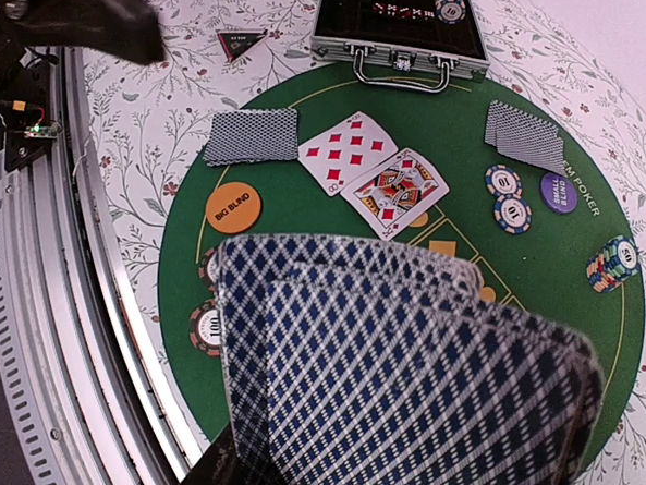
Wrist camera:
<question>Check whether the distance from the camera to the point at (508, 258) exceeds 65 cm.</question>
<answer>Nope</answer>
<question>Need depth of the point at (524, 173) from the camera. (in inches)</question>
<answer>13.2</answer>
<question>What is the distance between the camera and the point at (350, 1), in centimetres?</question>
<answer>41.2</answer>
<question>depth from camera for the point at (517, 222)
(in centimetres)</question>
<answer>31.2</answer>
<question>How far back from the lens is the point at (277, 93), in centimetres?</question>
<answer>36.6</answer>
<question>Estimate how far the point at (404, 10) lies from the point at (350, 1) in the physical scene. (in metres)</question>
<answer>0.072</answer>
